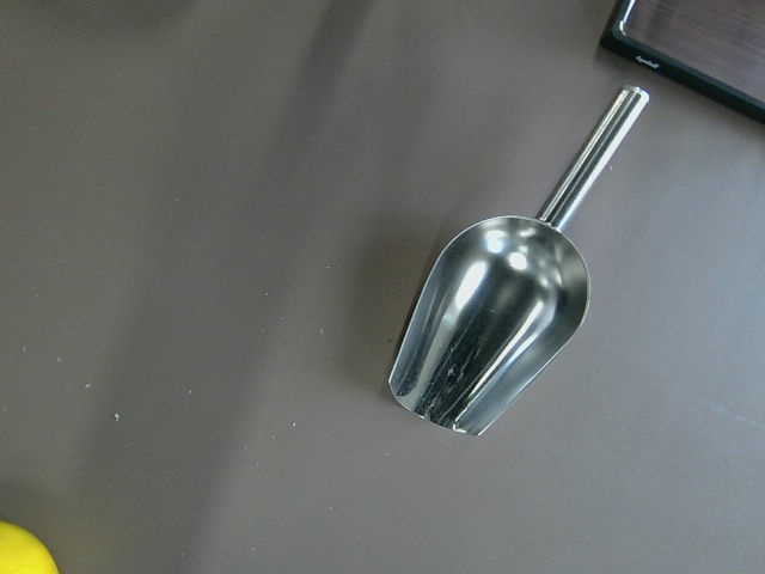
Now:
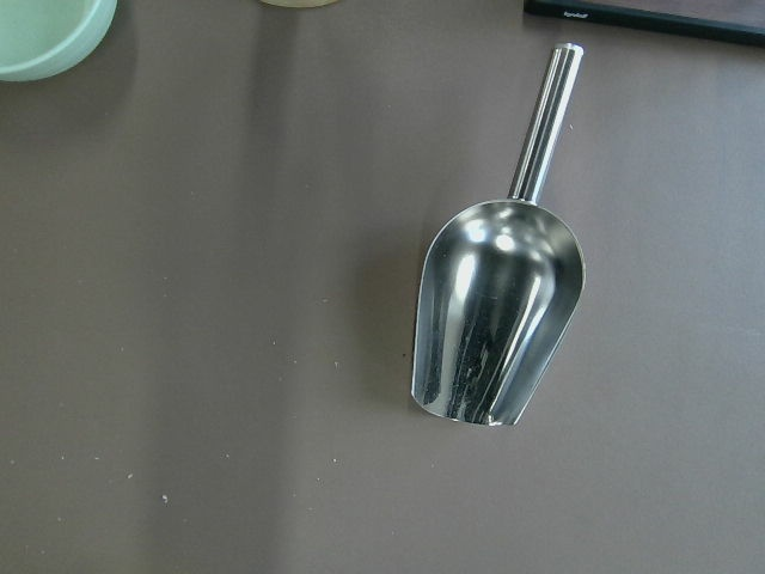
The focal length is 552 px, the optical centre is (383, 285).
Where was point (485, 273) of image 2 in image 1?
[491, 284]
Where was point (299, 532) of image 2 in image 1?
[240, 484]
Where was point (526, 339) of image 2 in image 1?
[512, 358]
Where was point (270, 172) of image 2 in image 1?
[310, 126]
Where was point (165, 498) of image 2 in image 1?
[117, 416]
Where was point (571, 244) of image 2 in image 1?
[582, 280]
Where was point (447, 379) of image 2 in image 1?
[425, 376]
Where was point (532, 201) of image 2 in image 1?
[558, 228]
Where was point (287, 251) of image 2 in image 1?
[305, 208]
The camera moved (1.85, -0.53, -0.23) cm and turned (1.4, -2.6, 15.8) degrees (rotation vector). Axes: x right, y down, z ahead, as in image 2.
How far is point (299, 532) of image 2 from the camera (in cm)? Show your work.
Same point in image 1: (240, 484)
Lens distortion: small
With the camera's turn undone = (240, 484) rotated by (-1.4, 2.6, -15.8) degrees = (326, 526)
Disparity in x = 326 − 299 = 27 px
Pixels from centre = 326 − 383 = -57 px
Depth = (focal length × move right − pixels from centre × move ahead) ÷ disparity = (552 × 1.85 − (-57) × (-0.23)) ÷ 27 = (1021.2 − 13.11) ÷ 27 = 1008.09 ÷ 27 = 37.3 cm
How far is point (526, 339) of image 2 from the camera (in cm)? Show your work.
Same point in image 1: (512, 358)
Lens distortion: small
With the camera's turn undone = (512, 358) rotated by (-1.4, 2.6, -15.8) degrees = (556, 331)
Disparity in x = 556 − 526 = 30 px
Pixels from centre = 556 − 383 = 173 px
Depth = (focal length × move right − pixels from centre × move ahead) ÷ disparity = (552 × 1.85 − 173 × (-0.23)) ÷ 30 = (1021.2 − (-39.79)) ÷ 30 = 1060.99 ÷ 30 = 35.4 cm
